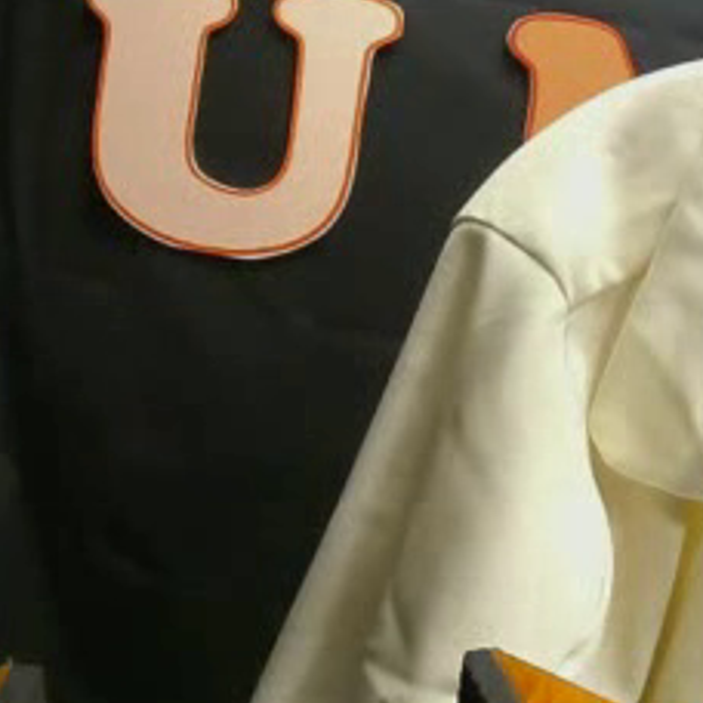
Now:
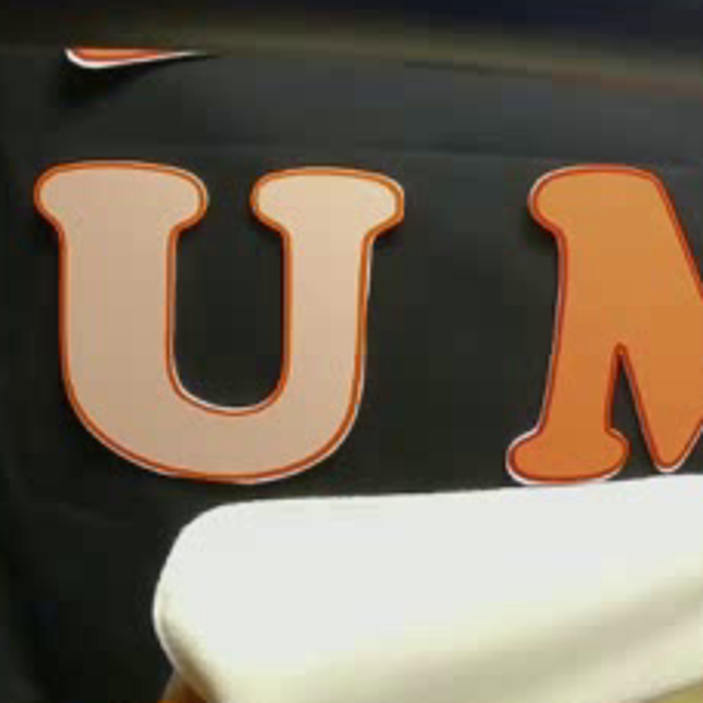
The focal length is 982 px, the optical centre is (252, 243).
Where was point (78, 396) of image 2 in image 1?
[103, 171]
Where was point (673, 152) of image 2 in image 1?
[635, 15]
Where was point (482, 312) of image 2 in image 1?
[459, 127]
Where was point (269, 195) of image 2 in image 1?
[290, 6]
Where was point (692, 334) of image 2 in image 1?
hidden
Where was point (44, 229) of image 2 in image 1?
[91, 23]
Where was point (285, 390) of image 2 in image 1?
[285, 177]
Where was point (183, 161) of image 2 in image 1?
out of view
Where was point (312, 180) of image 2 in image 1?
out of view
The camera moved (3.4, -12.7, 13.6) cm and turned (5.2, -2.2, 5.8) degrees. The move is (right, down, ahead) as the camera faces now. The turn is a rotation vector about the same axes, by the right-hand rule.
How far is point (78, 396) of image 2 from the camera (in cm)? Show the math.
Same point in image 1: (103, 171)
Lens distortion: too large to triangulate
Depth ≈ 80.9 cm
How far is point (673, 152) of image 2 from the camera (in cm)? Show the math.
Same point in image 1: (635, 15)
Lens distortion: too large to triangulate
Depth ≈ 75.4 cm
